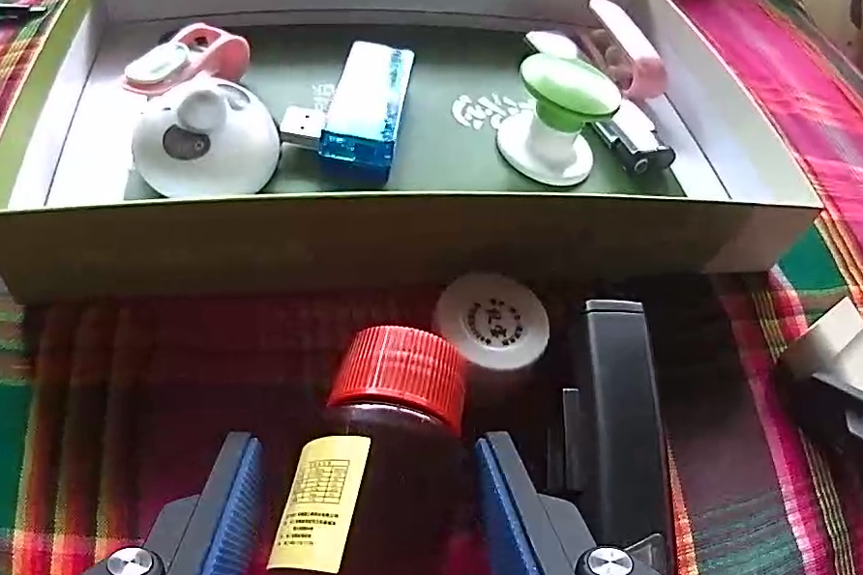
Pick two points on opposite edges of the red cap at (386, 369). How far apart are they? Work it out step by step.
Real size ≈ 2.5 cm
Edge pixels: (342, 361), (464, 385)
Size in the image = √((464 − 342)² + (385 − 361)²) = 124 px
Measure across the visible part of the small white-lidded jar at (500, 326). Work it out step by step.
Real size ≈ 2.6 cm
Edge pixels: (455, 281), (535, 362)
Size in the image = √((535 − 455)² + (362 − 281)²) = 114 px
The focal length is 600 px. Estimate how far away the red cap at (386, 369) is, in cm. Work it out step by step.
Depth = focal length × real size / size in the image = 600 × 2.5 / 124 = 12.1 cm
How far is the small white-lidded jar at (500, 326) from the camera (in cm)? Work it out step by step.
Depth = focal length × real size / size in the image = 600 × 2.6 / 114 = 13.7 cm
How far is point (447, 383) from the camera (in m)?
0.115
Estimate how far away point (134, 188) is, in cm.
16.6
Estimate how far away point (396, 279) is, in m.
0.150
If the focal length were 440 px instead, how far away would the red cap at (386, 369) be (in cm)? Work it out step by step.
Depth = focal length × real size / size in the image = 440 × 2.5 / 124 = 8.9 cm
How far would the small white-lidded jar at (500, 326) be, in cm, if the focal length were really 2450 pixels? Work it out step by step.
Depth = focal length × real size / size in the image = 2450 × 2.6 / 114 = 55.9 cm
